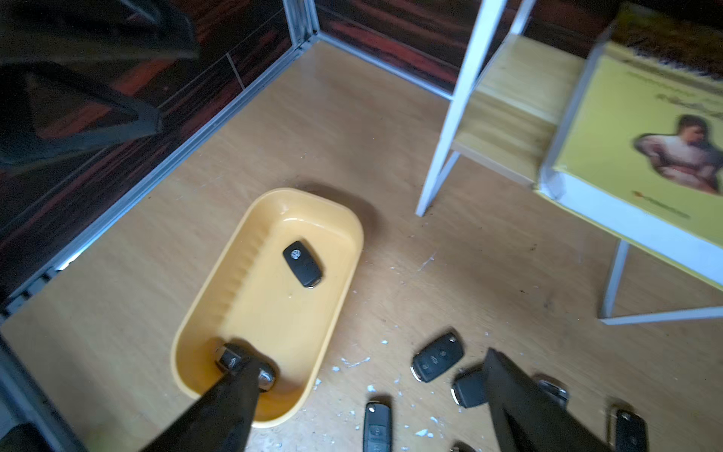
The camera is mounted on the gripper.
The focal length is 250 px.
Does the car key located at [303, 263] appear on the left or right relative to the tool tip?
Left.

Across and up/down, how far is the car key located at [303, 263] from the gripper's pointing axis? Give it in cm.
Left by 9.3 cm and down by 12.3 cm.

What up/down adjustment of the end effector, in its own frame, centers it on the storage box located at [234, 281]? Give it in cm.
Down by 13.8 cm.

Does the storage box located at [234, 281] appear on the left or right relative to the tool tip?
Left.

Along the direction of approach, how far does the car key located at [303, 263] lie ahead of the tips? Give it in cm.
24.1 cm.

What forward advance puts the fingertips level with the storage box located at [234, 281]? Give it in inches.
8.6 in.

